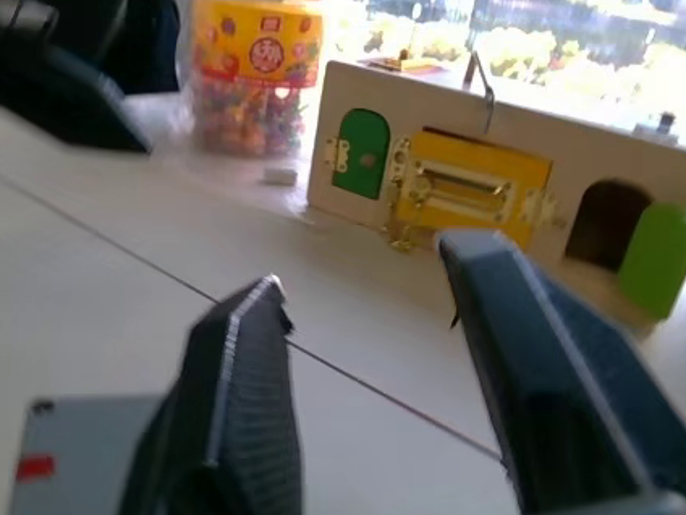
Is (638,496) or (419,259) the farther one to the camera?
(419,259)

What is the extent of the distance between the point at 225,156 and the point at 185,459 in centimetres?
54.1

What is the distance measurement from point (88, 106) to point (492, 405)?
21.0 cm

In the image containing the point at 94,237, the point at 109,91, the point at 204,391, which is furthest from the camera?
the point at 94,237

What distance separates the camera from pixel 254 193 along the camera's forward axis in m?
0.522

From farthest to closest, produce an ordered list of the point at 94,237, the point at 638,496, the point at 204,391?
the point at 94,237 → the point at 204,391 → the point at 638,496

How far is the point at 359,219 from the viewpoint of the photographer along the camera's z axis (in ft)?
1.600

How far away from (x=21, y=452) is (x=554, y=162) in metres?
0.341

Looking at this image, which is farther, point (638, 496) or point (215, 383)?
point (215, 383)

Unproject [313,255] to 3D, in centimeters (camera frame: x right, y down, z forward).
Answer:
(-2.0, -0.2, 42.9)

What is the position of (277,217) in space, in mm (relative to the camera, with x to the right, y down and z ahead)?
(-50, -30, 480)

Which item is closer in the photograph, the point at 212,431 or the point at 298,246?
the point at 212,431

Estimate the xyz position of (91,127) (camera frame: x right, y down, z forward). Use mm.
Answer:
(-97, -50, 238)

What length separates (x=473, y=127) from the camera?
0.421m

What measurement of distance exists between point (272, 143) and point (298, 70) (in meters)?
0.069

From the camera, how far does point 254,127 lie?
568 mm

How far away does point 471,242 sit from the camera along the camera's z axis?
86mm

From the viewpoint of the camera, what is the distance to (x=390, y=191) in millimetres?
464

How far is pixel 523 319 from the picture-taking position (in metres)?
0.071

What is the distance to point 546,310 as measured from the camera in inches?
2.83

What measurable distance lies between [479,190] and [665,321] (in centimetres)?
14.0

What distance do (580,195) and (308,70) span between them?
0.882ft

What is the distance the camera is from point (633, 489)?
56 mm
